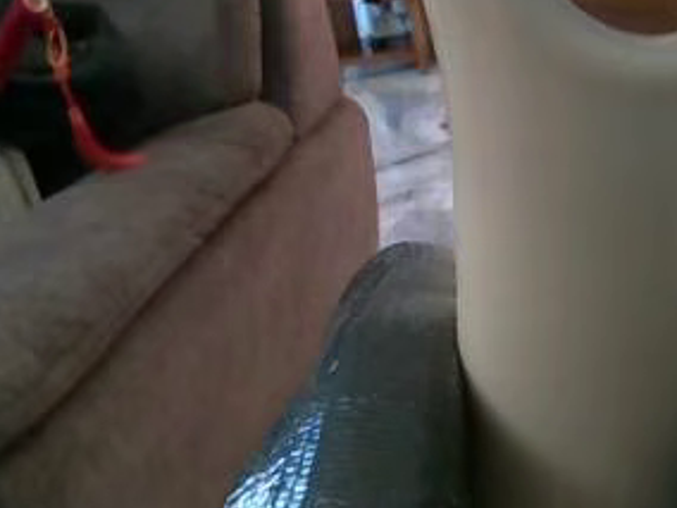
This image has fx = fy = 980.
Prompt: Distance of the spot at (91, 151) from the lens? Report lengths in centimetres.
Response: It's 105.5 cm away.

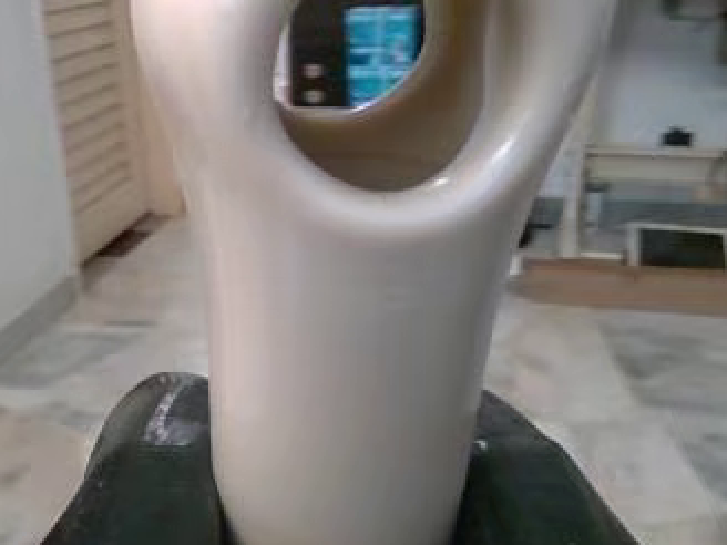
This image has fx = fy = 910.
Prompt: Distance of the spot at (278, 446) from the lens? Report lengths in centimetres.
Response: It's 6.5 cm away.

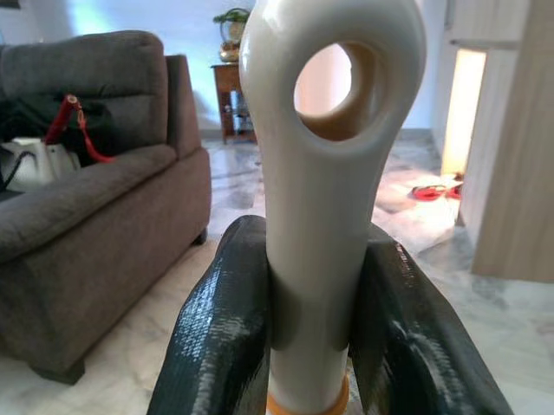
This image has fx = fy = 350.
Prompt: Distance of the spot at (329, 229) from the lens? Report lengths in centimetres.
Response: It's 6.3 cm away.

